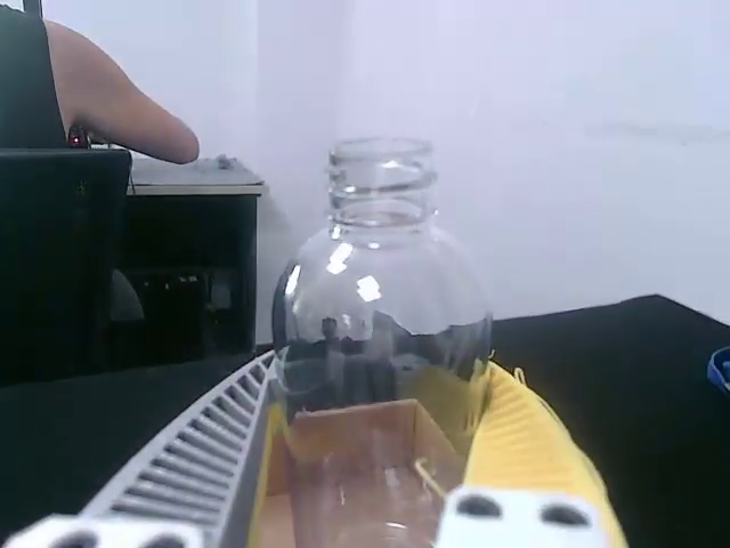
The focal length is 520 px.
**i need the depth for pixel (x=670, y=472)**
About 390 mm.

**Pixel (x=719, y=501) or pixel (x=219, y=40), farther from camera?**
Pixel (x=219, y=40).

**What's the camera's distance to pixel (x=235, y=244)?**
About 1703 mm.

**How far off is pixel (x=315, y=193) from whoever took this picture?**
About 1675 mm.

**Tell me the distance from the viewpoint to pixel (x=599, y=123).**
About 821 mm.

**How far off is pixel (x=53, y=317) from whoever took this picture?**
About 659 mm.

